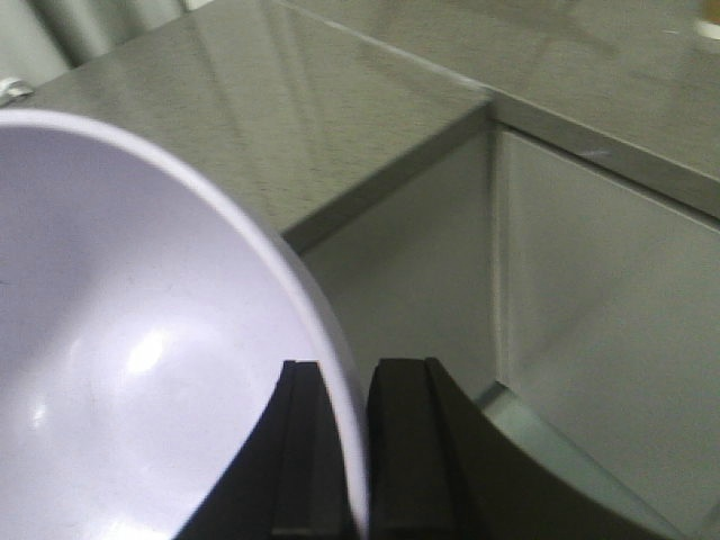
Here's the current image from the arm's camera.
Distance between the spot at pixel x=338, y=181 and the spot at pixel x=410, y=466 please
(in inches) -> About 21.3in.
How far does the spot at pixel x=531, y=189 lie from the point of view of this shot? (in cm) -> About 70.7cm.
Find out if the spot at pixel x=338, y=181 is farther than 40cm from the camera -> Yes.
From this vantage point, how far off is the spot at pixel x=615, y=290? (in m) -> About 0.689m.
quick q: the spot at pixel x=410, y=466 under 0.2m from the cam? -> Yes.
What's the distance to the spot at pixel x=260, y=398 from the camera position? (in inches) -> About 6.1in.
